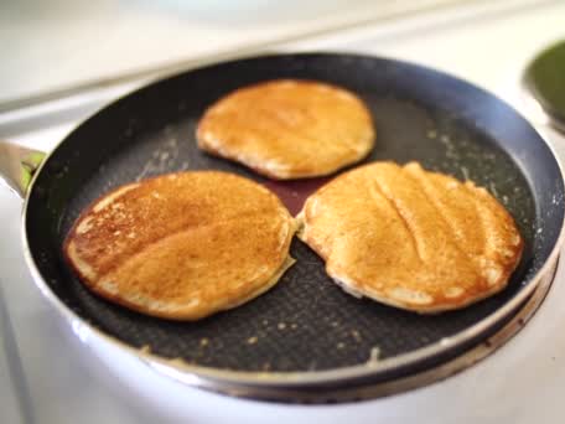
The distance from the camera to the round pancake located at (181, 243) is 44 cm.
The object referred to as the round pancake located at (181, 243) is roughly 11 cm long.
